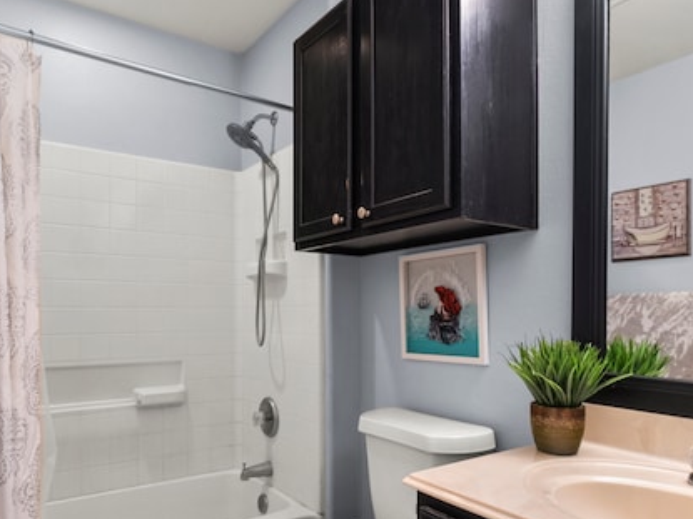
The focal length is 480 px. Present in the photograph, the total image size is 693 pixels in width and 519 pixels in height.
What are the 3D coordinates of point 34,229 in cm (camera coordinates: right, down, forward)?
(-90, -8, 136)

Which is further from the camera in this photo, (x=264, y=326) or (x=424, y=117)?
(x=264, y=326)

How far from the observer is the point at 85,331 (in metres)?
2.15

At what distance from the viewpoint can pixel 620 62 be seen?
1221 millimetres

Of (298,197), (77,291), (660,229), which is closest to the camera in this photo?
(660,229)

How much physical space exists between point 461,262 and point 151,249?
1574 millimetres

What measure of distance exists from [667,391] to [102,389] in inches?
86.5

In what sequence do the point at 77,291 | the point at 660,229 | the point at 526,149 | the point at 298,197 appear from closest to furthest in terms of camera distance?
the point at 660,229, the point at 526,149, the point at 298,197, the point at 77,291

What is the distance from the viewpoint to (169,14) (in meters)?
2.37

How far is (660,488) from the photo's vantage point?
2.93ft

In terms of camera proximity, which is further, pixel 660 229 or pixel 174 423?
pixel 174 423

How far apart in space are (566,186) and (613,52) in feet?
1.02

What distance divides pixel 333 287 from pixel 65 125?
146 cm

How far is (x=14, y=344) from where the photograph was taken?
1.27m

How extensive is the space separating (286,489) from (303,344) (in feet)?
2.21

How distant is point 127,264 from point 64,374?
0.58m

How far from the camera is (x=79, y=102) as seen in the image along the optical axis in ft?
7.45

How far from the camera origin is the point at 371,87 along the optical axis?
1441 millimetres

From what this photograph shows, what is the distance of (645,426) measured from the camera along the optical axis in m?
1.07

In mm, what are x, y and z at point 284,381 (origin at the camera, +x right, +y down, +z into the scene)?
(-288, 566, 2143)

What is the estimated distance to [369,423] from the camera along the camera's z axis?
150 cm

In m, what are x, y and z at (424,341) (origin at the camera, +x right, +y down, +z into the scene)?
(0.27, 0.29, 1.65)

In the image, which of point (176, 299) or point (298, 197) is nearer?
point (298, 197)
